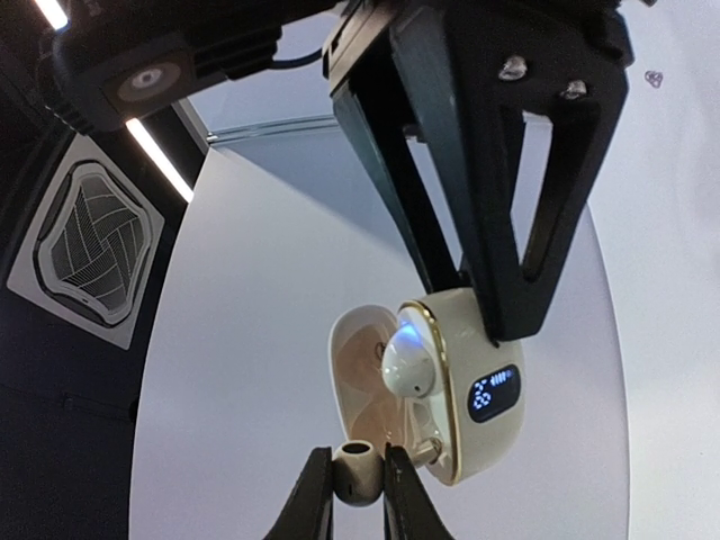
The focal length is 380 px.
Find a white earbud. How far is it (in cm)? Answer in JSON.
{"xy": [408, 365], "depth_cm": 8.9}
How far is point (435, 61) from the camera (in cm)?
6.7
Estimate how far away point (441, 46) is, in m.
0.064
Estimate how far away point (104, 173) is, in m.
1.909
